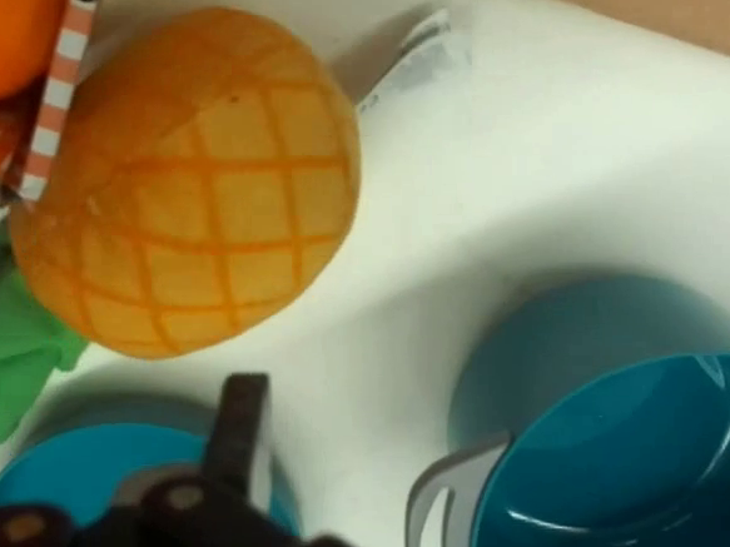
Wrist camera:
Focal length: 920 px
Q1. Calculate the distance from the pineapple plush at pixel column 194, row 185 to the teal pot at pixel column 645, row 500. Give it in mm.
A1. approximately 202mm

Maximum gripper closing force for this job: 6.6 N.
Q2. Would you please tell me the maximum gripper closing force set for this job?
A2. The maximum gripper closing force is 6.6 N.

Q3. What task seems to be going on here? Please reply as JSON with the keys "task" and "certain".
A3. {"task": "handling toy food and cookware on a white surface", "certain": false}

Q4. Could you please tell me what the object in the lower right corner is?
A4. It is a teal pot-like container with a grey handle.

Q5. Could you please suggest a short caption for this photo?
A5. Toy food and teal cookware on a white table

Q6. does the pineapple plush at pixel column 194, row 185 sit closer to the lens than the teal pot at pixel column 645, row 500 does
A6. yes

